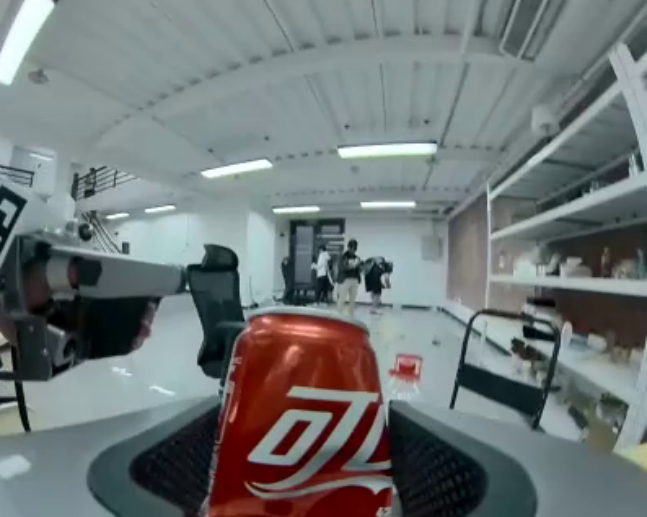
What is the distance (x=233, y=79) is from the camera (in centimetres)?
199.0

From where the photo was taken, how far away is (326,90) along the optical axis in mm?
2403

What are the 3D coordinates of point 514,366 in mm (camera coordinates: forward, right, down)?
(1859, 1800, 957)

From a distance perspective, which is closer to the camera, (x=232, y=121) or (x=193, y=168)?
(x=232, y=121)

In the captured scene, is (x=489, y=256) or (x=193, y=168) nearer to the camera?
(x=489, y=256)

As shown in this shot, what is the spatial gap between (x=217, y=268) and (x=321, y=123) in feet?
8.14

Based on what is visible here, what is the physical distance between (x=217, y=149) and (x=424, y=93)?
9.972ft

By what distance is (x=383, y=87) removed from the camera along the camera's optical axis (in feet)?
7.53

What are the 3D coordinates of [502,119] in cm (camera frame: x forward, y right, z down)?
(247.0, 217.2, -171.6)

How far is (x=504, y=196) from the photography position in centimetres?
225.4

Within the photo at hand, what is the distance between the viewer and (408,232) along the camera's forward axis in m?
5.63

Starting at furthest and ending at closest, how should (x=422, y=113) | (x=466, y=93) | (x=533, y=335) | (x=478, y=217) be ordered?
(x=478, y=217)
(x=422, y=113)
(x=466, y=93)
(x=533, y=335)

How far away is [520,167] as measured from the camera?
2774 millimetres

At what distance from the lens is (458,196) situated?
5.06 meters

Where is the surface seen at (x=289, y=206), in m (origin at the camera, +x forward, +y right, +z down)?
(5.635, -0.782, -1.216)

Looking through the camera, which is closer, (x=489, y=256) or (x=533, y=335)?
(x=533, y=335)

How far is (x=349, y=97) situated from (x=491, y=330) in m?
3.64

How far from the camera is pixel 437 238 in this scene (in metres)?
5.55

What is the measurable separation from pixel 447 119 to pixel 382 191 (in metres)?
2.69

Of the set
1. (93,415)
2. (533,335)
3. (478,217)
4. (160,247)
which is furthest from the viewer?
(160,247)

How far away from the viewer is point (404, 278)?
5679 millimetres

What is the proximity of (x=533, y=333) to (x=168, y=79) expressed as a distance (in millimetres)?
3889

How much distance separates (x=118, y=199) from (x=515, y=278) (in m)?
7.68
